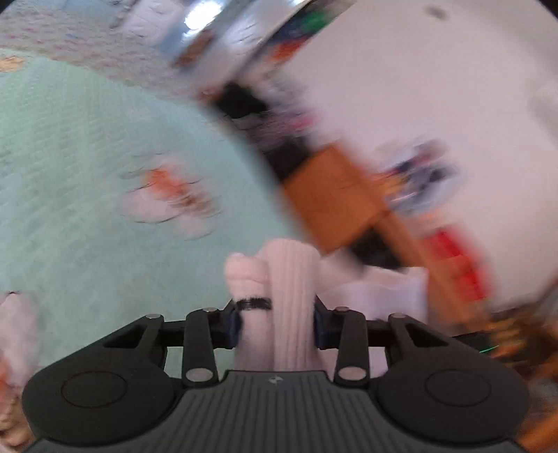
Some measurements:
**the camera and point 106,402 less than 2.4 centimetres apart? Answer in JSON.**
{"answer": false}

**Depth to point 324,163, please. Report lengths in cm. Answer in JSON.**
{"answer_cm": 118.7}

**From this vantage point, how far off is the mint bedspread @ 87,174? Report lengths in cm. Answer in JSON.**
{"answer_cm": 16.8}

**Tell me how far it is between the mint bedspread @ 87,174 and point 106,402. Report lengths in cm. Answer in JSON.**
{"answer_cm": 19.3}

**Which sits further from the lens, point 288,187 or point 75,321? Answer in JSON.**
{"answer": "point 288,187"}

**What's the depth of point 341,163 in this frame? Report lengths in cm. Answer in JSON.**
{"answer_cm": 112.7}

**Please tell me the depth of point 324,159 as seen from the camera. Report lengths in cm. Answer in JSON.**
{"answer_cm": 118.3}

**Depth reading at point 239,37? Report lengths in cm. Answer in JSON.**
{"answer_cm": 184.5}

